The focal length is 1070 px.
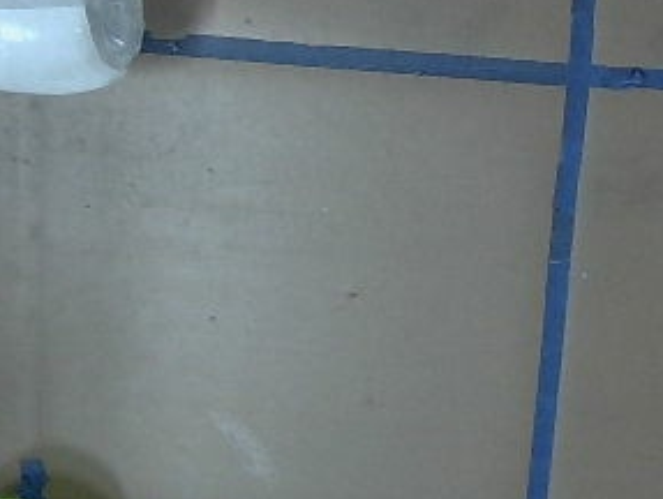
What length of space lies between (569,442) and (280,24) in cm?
23.2

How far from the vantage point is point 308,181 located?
48.7 cm

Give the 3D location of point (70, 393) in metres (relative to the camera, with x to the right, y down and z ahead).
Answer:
(-0.122, 0.068, 0.543)

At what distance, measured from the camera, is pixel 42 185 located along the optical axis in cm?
51.6

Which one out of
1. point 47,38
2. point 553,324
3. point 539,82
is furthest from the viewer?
point 553,324

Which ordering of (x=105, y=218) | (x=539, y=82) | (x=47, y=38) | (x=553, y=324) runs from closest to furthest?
(x=47, y=38) → (x=539, y=82) → (x=553, y=324) → (x=105, y=218)

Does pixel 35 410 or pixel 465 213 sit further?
pixel 35 410

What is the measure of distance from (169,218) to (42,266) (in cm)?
6.7

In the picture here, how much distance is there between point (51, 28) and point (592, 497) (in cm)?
31.4

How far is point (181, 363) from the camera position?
0.53m

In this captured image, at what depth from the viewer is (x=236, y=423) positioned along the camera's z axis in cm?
52.9

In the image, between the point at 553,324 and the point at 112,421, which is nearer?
the point at 553,324

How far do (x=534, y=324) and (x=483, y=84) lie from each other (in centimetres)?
11.2

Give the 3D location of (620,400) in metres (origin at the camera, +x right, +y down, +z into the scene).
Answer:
(0.132, 0.070, 0.485)

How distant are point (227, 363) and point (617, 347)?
0.18 m

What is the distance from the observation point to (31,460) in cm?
55.8

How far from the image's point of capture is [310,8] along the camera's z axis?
465mm

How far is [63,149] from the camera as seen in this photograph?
1.668 ft

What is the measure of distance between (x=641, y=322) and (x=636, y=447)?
0.06 m

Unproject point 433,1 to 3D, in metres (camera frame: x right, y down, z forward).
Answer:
(0.043, -0.107, 0.452)

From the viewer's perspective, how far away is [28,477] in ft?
1.84

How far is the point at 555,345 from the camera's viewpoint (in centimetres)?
48.4
